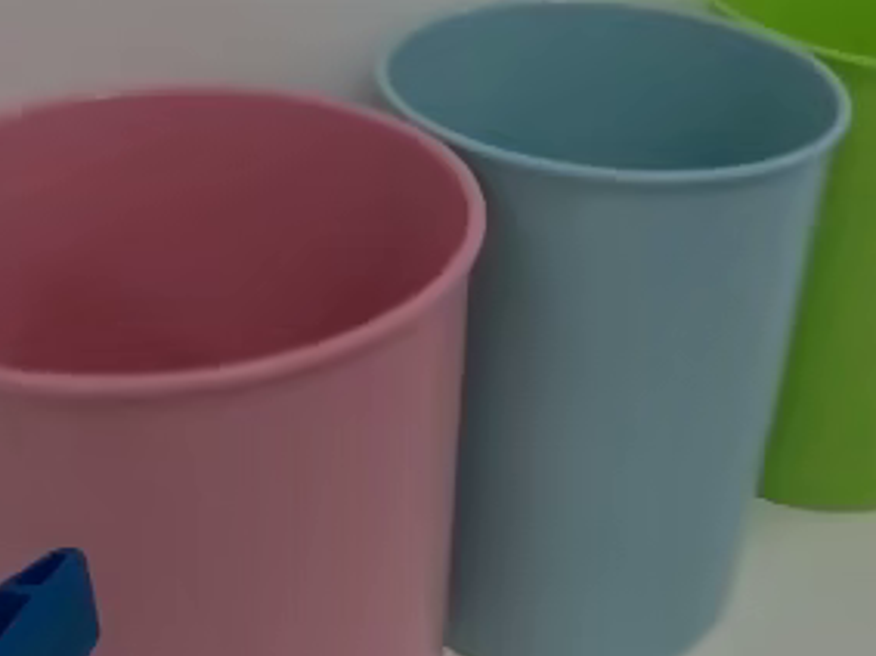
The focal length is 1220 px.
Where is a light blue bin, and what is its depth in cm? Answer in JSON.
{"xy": [636, 283], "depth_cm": 38.2}
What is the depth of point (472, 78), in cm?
48.0
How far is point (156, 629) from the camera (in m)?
0.296
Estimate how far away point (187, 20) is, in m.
0.408
